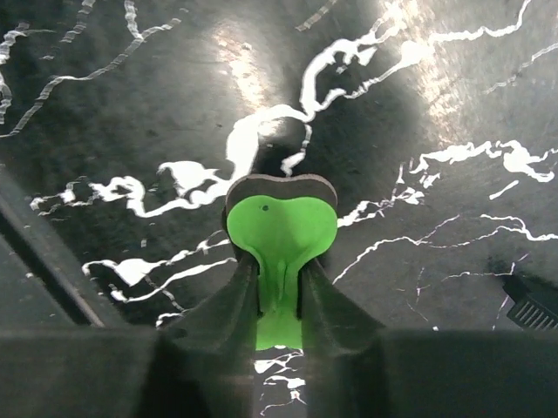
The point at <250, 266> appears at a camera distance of 5 inches.
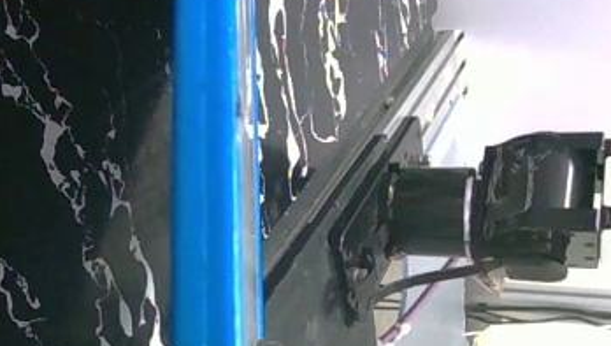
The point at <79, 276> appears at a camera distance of 10 inches.
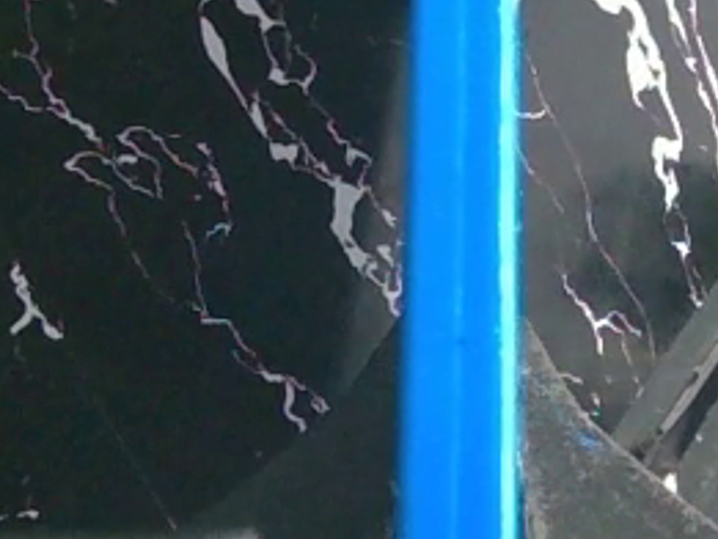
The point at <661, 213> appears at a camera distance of 15 inches.
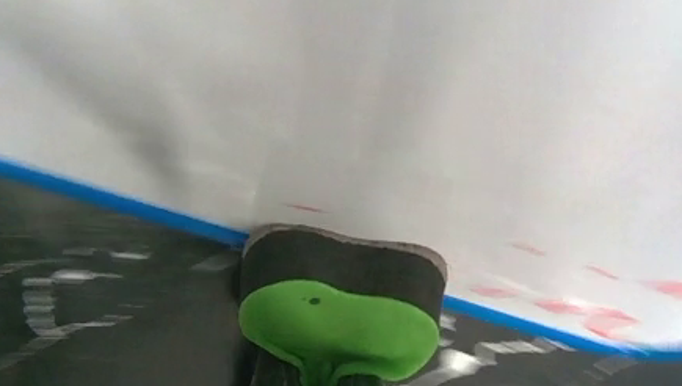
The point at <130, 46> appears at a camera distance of 5 inches.
